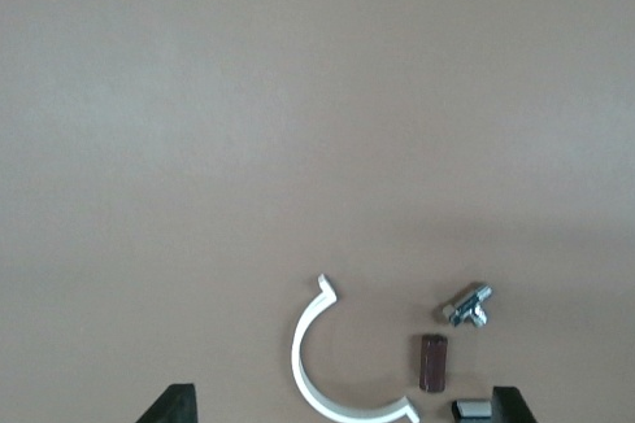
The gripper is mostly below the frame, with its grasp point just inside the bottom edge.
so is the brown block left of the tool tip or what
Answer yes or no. No
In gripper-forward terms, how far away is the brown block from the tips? ~15.6 inches
